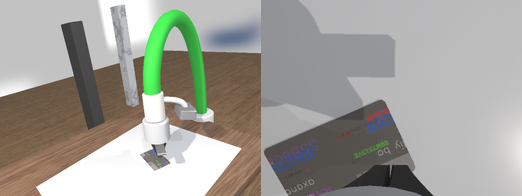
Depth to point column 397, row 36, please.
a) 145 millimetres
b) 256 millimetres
a

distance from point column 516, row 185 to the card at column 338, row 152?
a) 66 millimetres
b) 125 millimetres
b

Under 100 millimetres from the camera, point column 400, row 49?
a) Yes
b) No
b

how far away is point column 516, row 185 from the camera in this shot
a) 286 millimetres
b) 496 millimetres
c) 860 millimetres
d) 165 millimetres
d

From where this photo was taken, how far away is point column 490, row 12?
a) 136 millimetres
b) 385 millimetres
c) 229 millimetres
a

